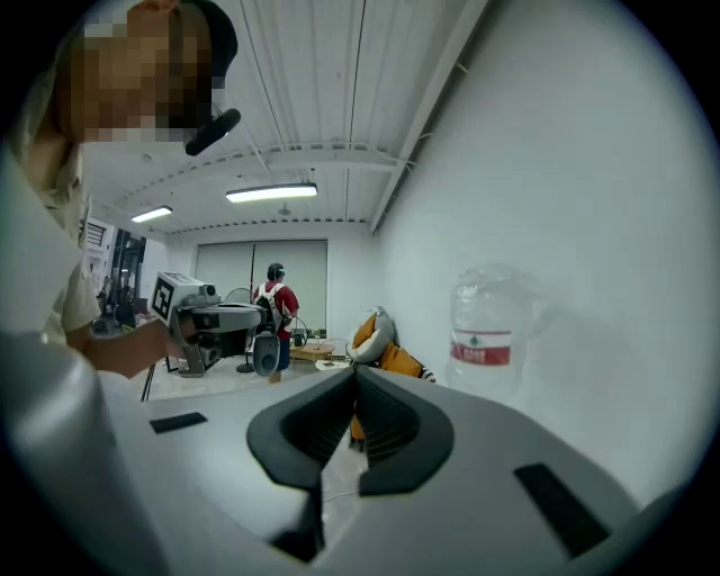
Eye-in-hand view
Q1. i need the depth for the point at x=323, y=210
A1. 3.07 meters

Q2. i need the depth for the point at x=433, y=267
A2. 1.37 meters

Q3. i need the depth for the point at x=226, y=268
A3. 3.50 meters

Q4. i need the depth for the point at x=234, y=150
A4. 1.33 meters

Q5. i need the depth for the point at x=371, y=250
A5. 3.63 meters

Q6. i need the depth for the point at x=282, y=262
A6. 3.65 meters

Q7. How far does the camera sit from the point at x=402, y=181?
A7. 2.05 meters

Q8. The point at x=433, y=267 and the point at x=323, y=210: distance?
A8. 2.54 meters

